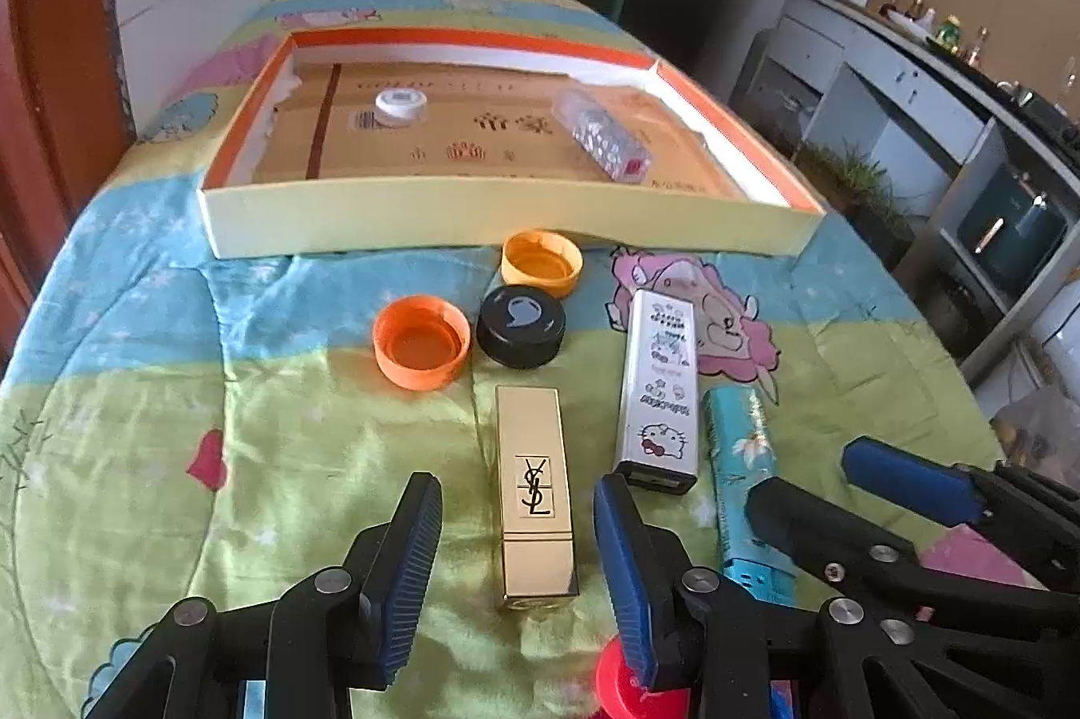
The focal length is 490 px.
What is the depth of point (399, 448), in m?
0.137
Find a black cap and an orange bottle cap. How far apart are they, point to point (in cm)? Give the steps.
Black cap: at (519, 321), depth ≈ 16.1 cm
Orange bottle cap: at (421, 339), depth ≈ 15.8 cm
Difference across the image ≈ 3.2 cm
Depth difference = 16.1 - 15.8 = 0.3 cm
Straight-line distance = √(difference across the image² + depth difference²) = √(3.2² + 0.3²) = 3.2 cm
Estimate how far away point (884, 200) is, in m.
1.085
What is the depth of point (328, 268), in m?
0.169
